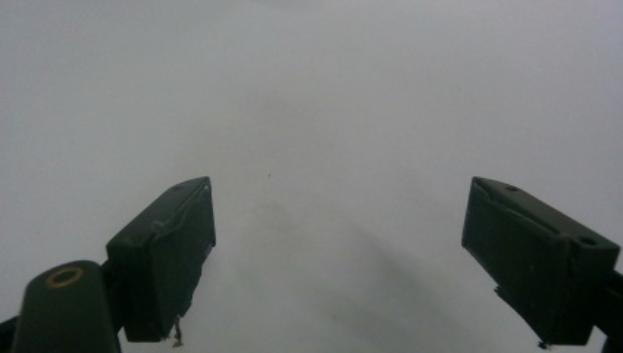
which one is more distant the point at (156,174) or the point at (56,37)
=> The point at (56,37).
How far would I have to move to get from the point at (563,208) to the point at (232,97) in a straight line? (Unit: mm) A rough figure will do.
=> ~170 mm.
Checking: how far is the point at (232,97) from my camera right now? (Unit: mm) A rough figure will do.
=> ~155 mm.
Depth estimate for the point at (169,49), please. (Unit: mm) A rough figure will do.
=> ~164 mm.
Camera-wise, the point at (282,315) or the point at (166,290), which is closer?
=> The point at (166,290).
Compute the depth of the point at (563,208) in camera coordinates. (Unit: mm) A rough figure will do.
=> ~154 mm.
